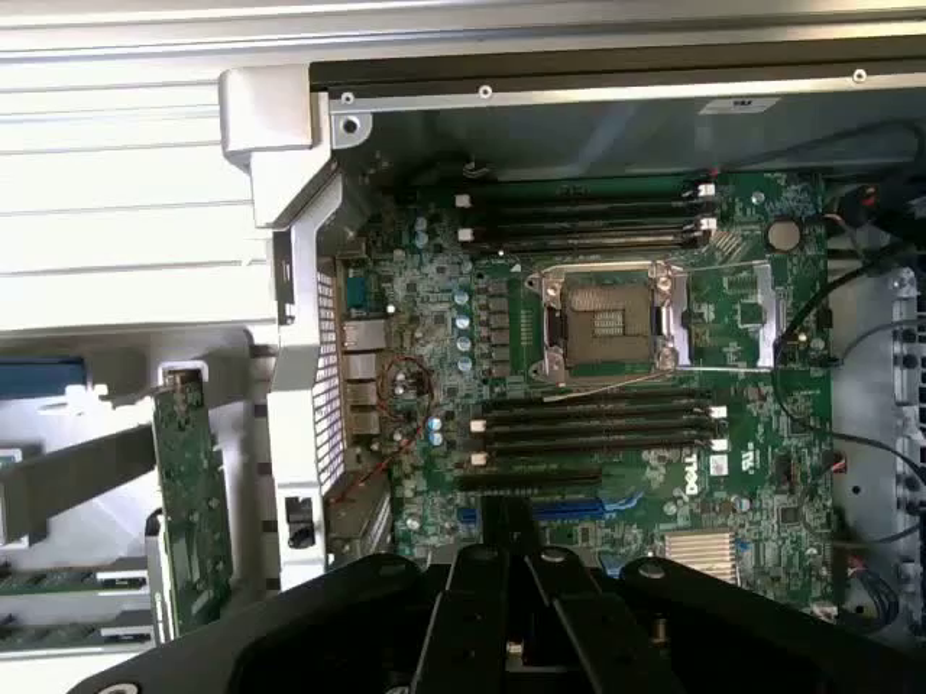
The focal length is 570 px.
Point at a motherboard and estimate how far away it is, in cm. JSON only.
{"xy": [560, 346], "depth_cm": 35.7}
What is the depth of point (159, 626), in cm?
30.4
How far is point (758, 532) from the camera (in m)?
0.37
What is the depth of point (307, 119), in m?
0.20
